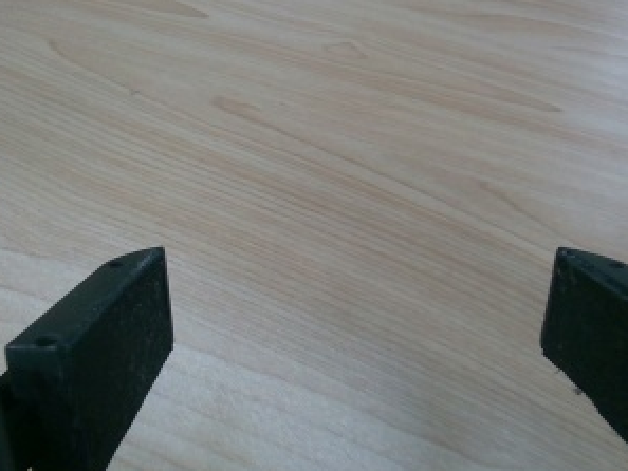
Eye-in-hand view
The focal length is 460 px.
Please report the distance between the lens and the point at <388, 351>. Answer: The range from the camera to the point at <388, 351> is 14.4 centimeters.
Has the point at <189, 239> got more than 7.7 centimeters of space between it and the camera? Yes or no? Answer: yes
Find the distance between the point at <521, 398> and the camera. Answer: From the viewpoint of this photo, the point at <521, 398> is 13.8 centimeters away.
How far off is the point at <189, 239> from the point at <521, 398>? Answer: The real-world distance between the point at <521, 398> and the point at <189, 239> is approximately 12.0 centimeters.
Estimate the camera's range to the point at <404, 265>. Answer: Along the camera's viewing axis, the point at <404, 265> is 16.1 centimeters out.
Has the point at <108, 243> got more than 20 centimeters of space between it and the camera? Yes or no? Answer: no
